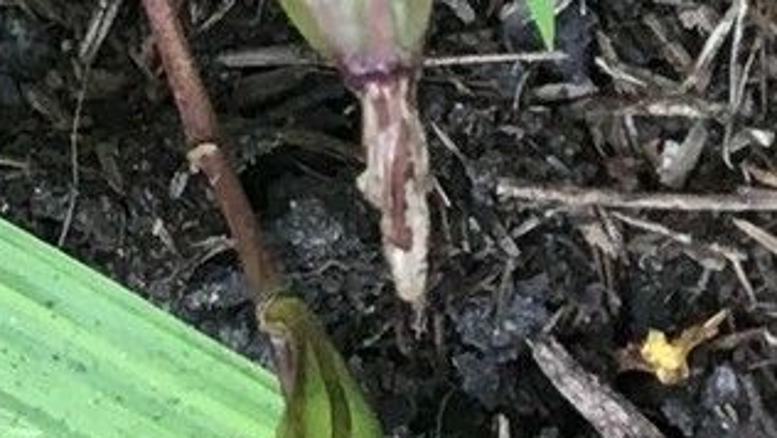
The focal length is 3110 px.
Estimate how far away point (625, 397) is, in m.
0.246
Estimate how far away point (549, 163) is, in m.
0.247
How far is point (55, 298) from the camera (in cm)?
21.9
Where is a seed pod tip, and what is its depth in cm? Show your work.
Position in the image: (397, 178)
Edge pixels: (384, 75), (416, 306)
Apparent size = sqrt((416 - 384)^2 + (306 - 75)^2) = 233 px
Actual size: about 1.2 cm
Depth = focal length * actual size / apparent size = 3110 * 1.2 / 233 = 16.0 cm
